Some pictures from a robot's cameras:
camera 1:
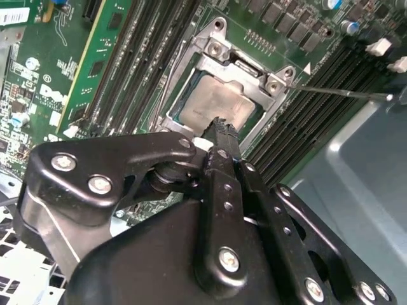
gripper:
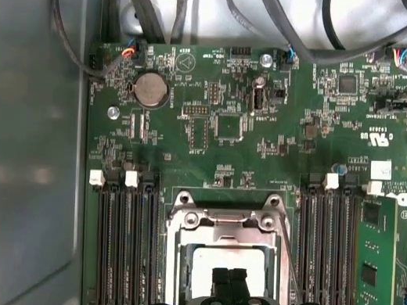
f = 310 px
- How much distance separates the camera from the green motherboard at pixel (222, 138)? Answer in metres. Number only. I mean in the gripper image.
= 0.194
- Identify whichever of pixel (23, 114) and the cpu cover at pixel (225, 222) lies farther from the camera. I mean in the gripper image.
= cpu cover at pixel (225, 222)
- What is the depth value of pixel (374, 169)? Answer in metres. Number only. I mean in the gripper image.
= 0.190
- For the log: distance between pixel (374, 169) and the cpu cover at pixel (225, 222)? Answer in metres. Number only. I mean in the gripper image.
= 0.099
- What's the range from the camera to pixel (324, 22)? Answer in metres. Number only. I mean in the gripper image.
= 0.200
